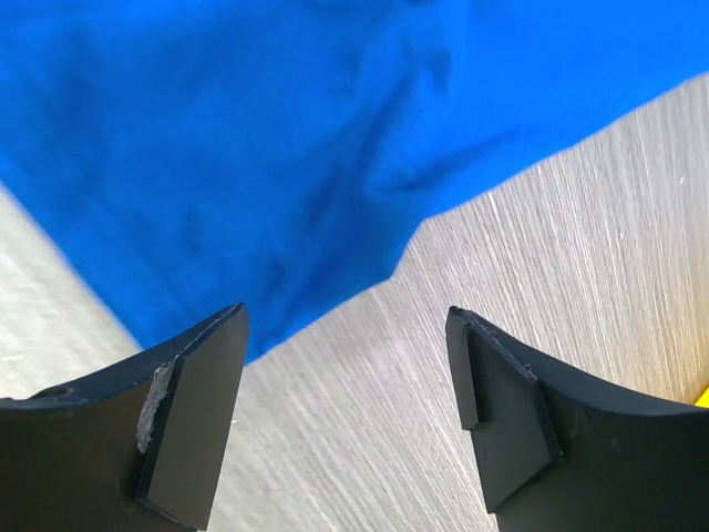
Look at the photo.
How far does the camera sit from the spot at pixel (441,448), in inches? Format: JSON
Answer:
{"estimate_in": 10.5}
closest to cam between the spot at pixel (501,195) and the spot at pixel (111,263)? Format: JSON
Answer:
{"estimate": "spot at pixel (111,263)"}
Which is closest to the camera between the spot at pixel (153,375) and the spot at pixel (264,115)? Format: JSON
Answer:
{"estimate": "spot at pixel (153,375)"}
The spot at pixel (312,289) and the spot at pixel (658,188): which is further from the camera? Format: JSON
Answer:
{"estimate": "spot at pixel (658,188)"}
Report the point-to-point distance between the spot at pixel (312,289) and the spot at pixel (111,263). I need it in inches. Format: JSON
Answer:
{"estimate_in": 3.3}
